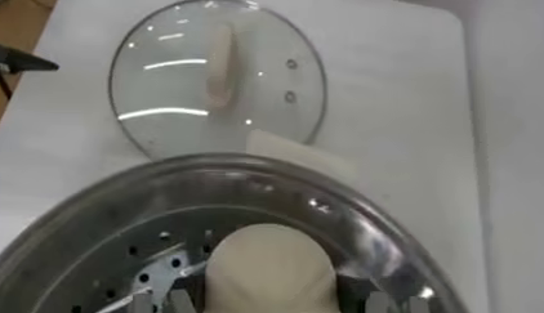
The steamed baozi at [270, 277] sits 22 cm from the camera.
Of the spot at [129, 146] and the spot at [255, 260], the camera is farther from the spot at [129, 146].
Relative to the camera, the spot at [114, 183] sits at a depth of 27 cm.
Between the spot at [498, 265] and the spot at [83, 285], the lens is nearest to the spot at [83, 285].
Of the spot at [494, 79] and the spot at [538, 58], the one farther from the camera is the spot at [494, 79].
